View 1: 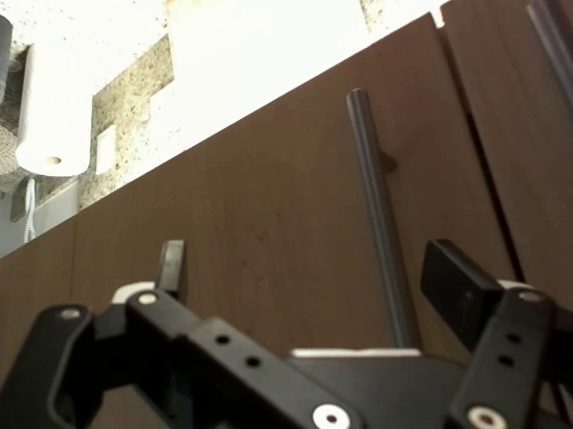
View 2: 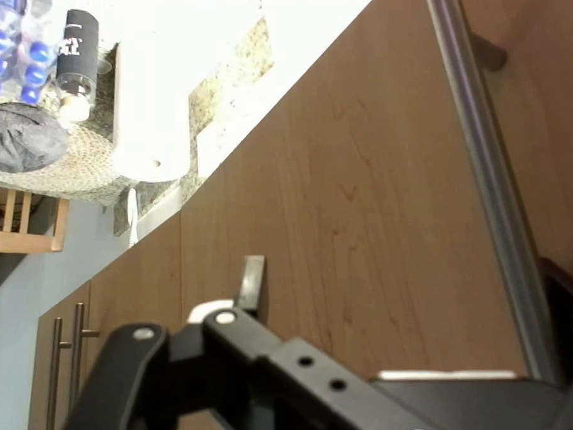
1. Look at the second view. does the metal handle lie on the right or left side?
left
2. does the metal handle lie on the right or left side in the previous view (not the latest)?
right
